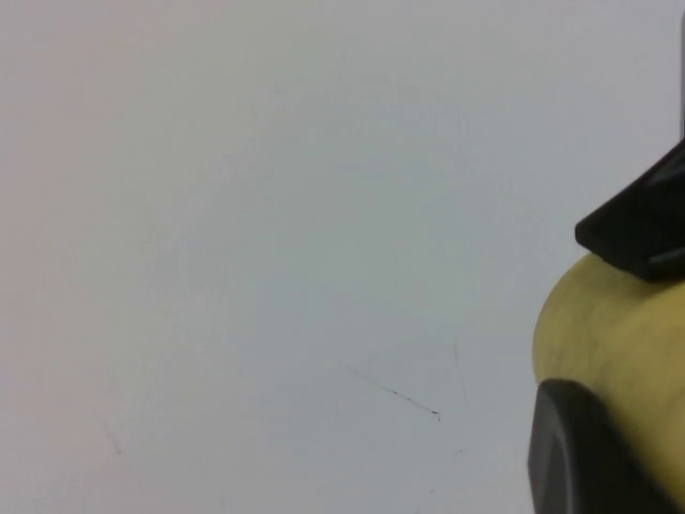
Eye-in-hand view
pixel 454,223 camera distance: 38.2 cm
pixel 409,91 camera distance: 37.6 cm
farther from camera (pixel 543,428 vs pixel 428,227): pixel 428,227
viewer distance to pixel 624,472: 8.1 cm
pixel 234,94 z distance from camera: 36.6 cm
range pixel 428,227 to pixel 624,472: 30.4 cm
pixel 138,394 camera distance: 37.0 cm
